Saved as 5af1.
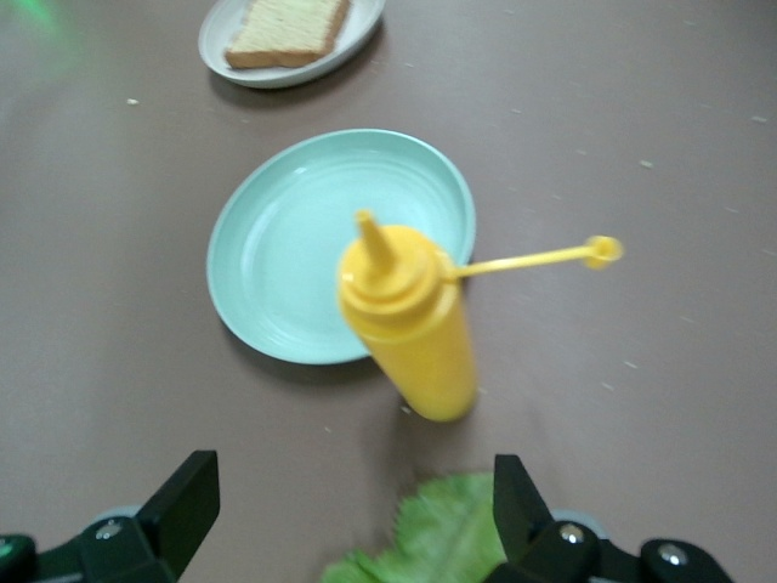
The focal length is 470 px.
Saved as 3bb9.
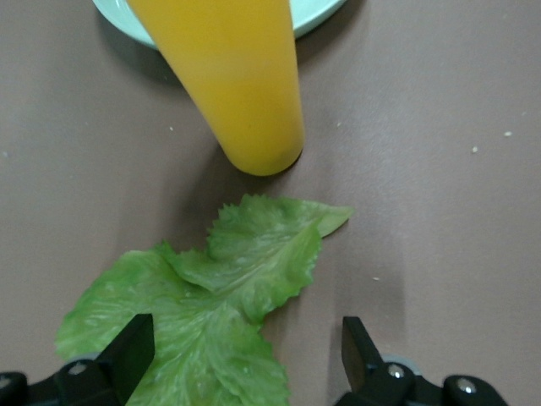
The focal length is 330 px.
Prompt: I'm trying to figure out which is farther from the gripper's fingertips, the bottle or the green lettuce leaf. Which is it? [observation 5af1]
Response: the green lettuce leaf

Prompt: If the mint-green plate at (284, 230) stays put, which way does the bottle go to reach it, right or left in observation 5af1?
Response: left

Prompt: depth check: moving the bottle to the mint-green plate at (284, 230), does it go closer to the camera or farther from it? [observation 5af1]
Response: farther

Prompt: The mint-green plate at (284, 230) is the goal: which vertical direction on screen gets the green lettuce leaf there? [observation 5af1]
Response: up

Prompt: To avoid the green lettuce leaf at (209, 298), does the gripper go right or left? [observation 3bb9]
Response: right

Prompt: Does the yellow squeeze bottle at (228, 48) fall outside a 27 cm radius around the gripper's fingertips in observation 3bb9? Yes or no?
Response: no

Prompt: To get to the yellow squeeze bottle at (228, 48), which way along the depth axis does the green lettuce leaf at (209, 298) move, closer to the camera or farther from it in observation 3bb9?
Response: closer

